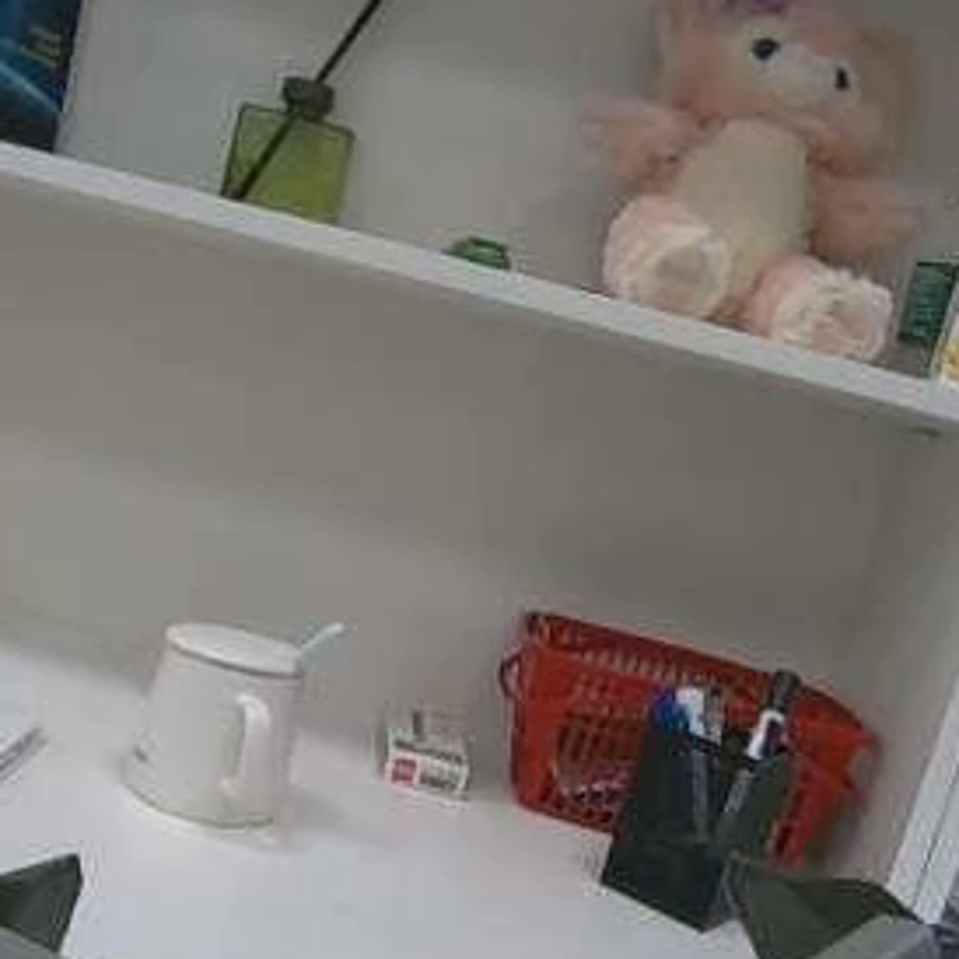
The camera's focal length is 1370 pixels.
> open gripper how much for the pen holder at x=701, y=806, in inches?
3.6 in
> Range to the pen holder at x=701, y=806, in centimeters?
80.5 cm
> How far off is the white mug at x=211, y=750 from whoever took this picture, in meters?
0.758 m
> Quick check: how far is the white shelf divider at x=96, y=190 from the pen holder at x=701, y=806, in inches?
19.9 in
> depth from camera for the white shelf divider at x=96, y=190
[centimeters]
79.6 cm
